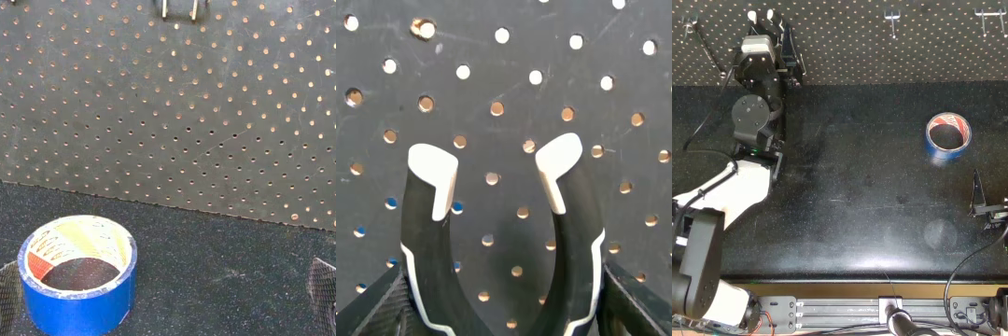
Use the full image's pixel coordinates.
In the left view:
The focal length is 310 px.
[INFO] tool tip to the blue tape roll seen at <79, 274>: 8 inches
